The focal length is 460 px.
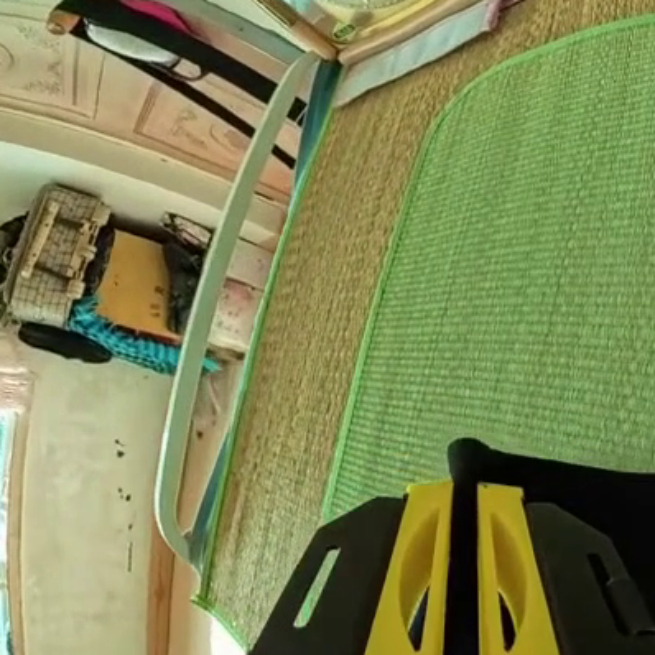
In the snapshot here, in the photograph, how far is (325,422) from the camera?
545 millimetres

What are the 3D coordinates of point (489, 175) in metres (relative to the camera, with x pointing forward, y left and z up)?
(0.453, -0.150, 0.160)

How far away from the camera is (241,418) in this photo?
2.374ft

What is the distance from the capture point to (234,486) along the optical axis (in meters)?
0.695

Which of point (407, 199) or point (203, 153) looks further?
point (203, 153)

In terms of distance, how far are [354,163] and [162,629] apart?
3.419 m

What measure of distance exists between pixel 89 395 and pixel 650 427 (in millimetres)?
3183

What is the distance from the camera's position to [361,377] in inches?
20.04

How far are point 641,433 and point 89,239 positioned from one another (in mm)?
2355

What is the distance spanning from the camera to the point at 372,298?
54.4 cm

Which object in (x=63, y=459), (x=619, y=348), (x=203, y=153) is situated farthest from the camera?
(x=63, y=459)

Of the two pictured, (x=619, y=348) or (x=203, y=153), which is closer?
(x=619, y=348)

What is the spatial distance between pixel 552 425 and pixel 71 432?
123.94 inches

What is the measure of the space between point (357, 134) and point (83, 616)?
3.396 meters

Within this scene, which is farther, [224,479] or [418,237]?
[224,479]

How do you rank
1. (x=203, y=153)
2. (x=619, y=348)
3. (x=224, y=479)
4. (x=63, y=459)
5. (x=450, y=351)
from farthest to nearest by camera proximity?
(x=63, y=459) → (x=203, y=153) → (x=224, y=479) → (x=450, y=351) → (x=619, y=348)

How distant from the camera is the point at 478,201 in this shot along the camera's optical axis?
45.3 cm

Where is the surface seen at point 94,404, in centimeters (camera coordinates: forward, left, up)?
(290.4, 151.9, -38.0)

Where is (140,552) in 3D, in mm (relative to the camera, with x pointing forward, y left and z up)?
(2952, 1397, -1428)

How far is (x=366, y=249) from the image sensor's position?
1.947ft

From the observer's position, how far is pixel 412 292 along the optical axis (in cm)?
48.7

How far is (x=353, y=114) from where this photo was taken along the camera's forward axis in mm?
788

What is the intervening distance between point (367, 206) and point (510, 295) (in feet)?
0.995
